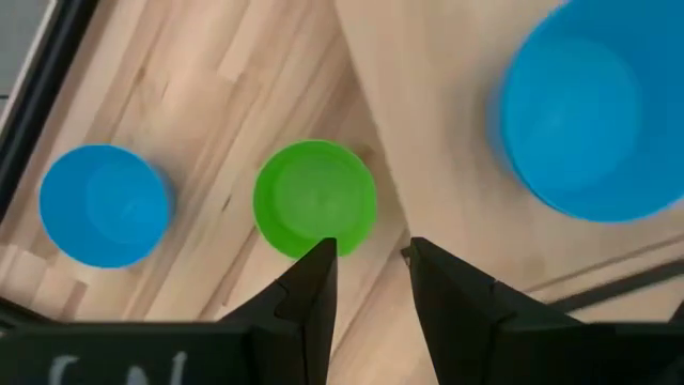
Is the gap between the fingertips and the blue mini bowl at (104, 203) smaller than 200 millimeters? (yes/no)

No

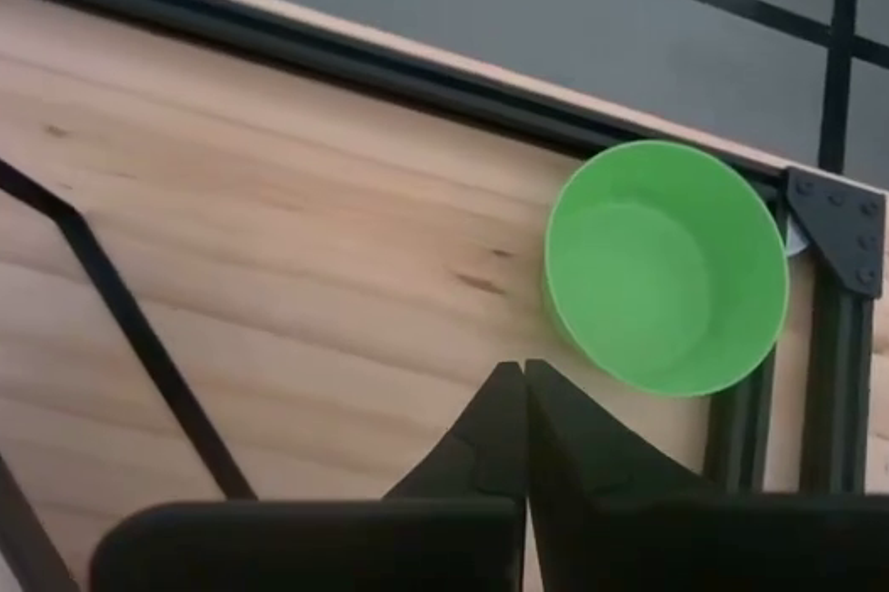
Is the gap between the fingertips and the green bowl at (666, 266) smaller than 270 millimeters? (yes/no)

Yes

